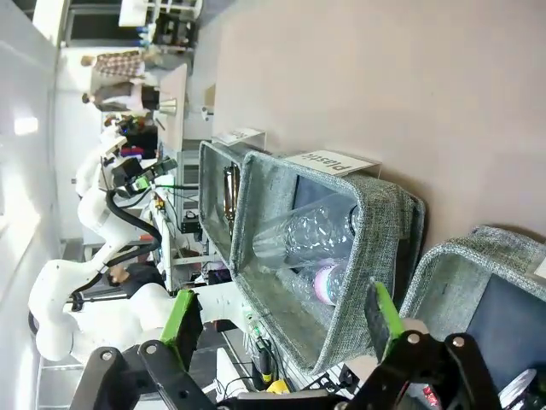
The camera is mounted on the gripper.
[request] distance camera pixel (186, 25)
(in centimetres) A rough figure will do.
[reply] Looking through the camera, pixel (186, 25) is about 416 centimetres away.
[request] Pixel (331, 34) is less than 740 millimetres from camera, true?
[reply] Yes
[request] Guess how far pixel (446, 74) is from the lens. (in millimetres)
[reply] In this image, the depth of pixel (446, 74) is roughly 257 millimetres.
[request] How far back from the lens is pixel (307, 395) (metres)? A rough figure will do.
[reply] Relative to the camera, pixel (307, 395) sits at a depth of 0.08 metres.
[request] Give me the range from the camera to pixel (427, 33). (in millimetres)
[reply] Pixel (427, 33) has a depth from the camera of 265 millimetres.
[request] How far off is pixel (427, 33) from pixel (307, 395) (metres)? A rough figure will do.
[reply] The distance of pixel (307, 395) from pixel (427, 33) is about 0.34 metres.
